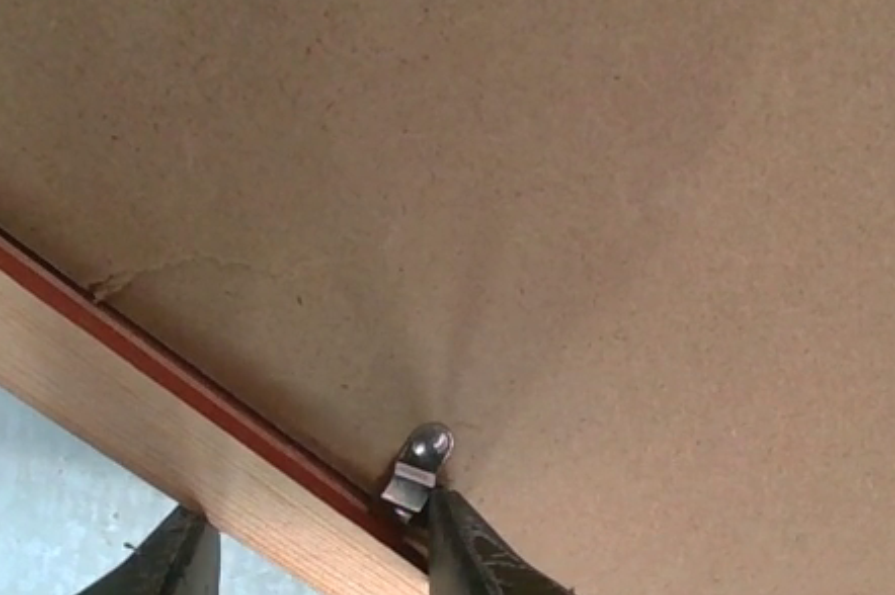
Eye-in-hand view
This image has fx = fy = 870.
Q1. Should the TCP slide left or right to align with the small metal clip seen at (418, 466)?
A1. right

